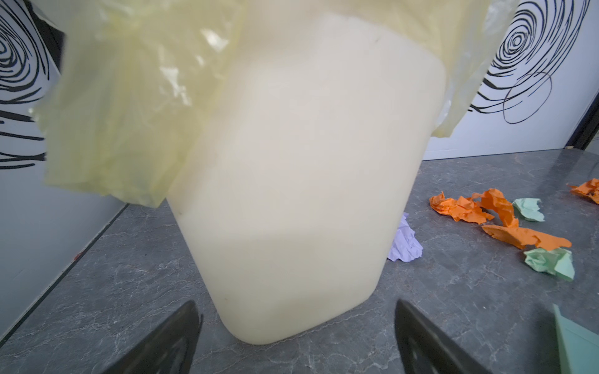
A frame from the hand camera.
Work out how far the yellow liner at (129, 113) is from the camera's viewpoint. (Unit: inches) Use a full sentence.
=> Along the camera's viewing axis, the yellow liner at (129, 113) is 2.5 inches out.
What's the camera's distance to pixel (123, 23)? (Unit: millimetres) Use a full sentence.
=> Relative to the camera, pixel (123, 23) sits at a depth of 54 millimetres.
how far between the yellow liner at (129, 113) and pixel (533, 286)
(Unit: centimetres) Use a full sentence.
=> The segment joining the yellow liner at (129, 113) and pixel (533, 286) has a length of 39.5 centimetres.
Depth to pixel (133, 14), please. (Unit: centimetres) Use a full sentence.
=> Pixel (133, 14) is at a depth of 5.4 centimetres.
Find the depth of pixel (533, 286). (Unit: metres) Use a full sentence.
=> Pixel (533, 286) sits 0.245 metres from the camera.
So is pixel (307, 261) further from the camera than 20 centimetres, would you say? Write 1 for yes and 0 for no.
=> 0
